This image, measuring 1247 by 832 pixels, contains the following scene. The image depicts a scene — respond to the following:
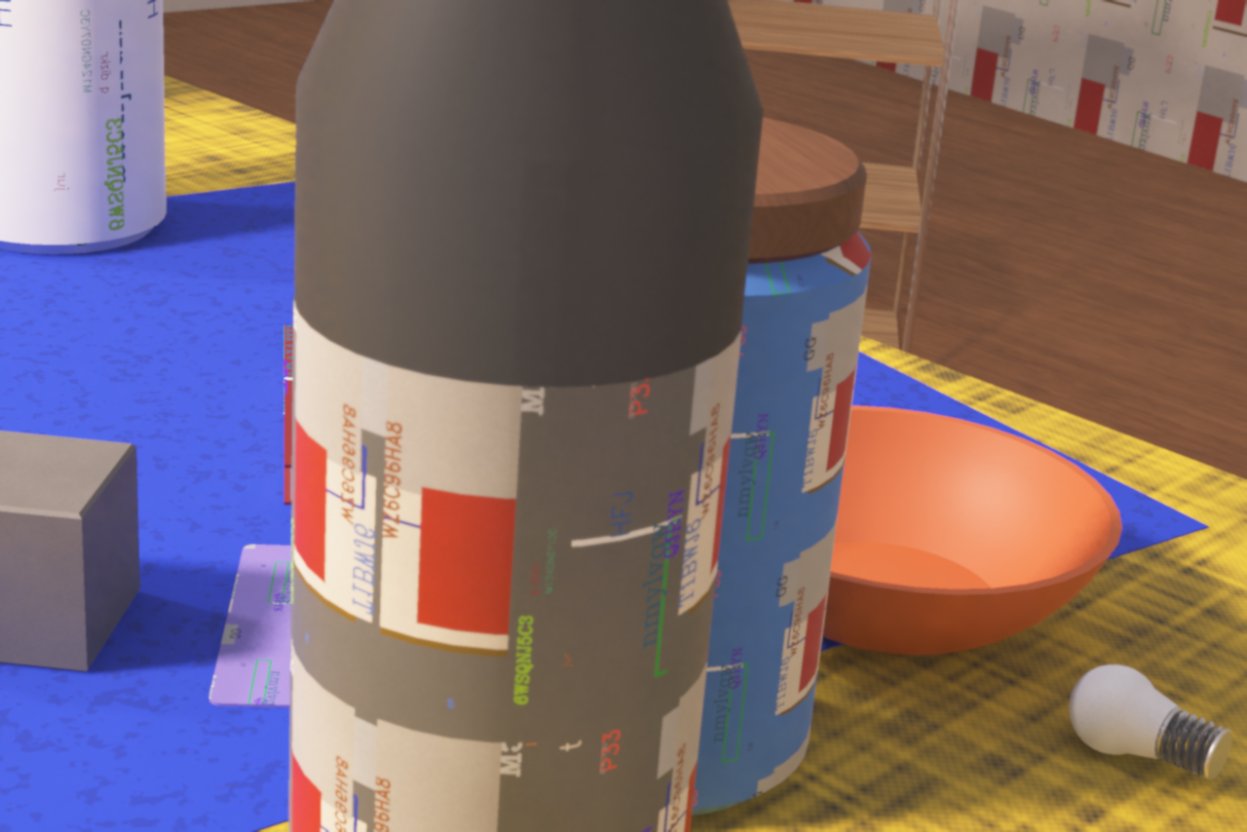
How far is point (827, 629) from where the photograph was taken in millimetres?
523

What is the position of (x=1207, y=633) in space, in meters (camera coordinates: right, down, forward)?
(0.166, 0.062, 0.566)

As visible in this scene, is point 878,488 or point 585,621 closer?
point 585,621

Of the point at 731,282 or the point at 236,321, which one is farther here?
the point at 236,321

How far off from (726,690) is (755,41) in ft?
6.57

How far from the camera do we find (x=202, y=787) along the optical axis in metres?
0.46

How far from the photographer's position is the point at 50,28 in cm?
74.5

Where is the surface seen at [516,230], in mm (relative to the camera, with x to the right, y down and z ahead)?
(-16, -27, 294)

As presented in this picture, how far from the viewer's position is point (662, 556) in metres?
0.33

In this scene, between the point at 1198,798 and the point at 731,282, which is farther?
the point at 1198,798

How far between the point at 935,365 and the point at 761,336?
0.35m

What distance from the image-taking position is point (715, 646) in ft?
1.44

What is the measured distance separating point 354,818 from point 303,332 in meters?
0.09

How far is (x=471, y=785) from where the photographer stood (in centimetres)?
33.3

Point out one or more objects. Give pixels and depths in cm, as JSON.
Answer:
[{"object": "bulb", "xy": [1144, 722], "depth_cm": 48.9}]

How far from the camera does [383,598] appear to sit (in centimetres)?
32.4

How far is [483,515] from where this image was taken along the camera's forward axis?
0.31 meters

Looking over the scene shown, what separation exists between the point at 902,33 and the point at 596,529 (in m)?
2.25
